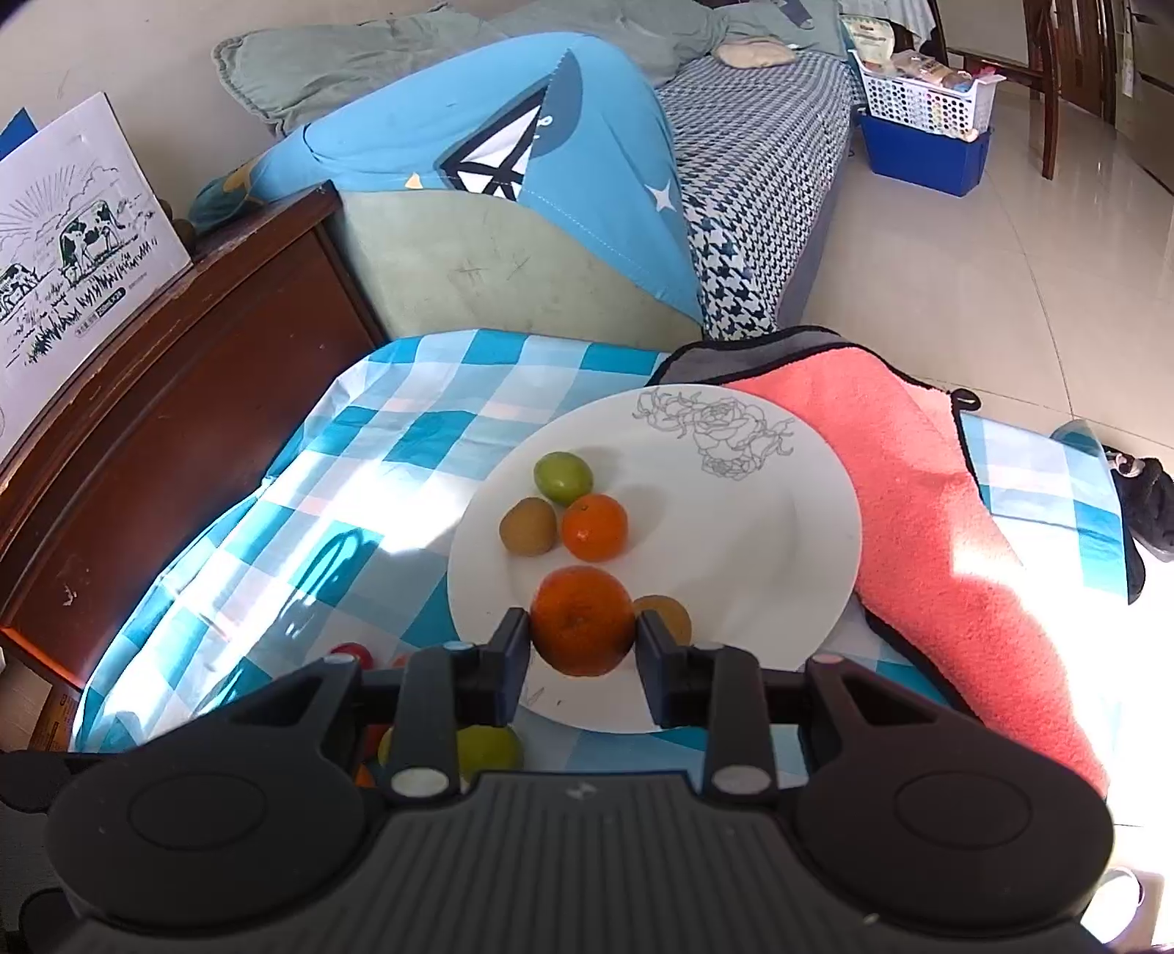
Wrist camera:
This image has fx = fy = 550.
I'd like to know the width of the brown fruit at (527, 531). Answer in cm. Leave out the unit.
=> 3.0
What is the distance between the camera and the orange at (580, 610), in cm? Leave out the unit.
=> 13.6
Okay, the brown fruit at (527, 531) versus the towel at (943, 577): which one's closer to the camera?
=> towel
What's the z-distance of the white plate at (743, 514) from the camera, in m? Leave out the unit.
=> 0.260
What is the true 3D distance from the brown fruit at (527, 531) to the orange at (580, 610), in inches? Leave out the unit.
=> 5.4
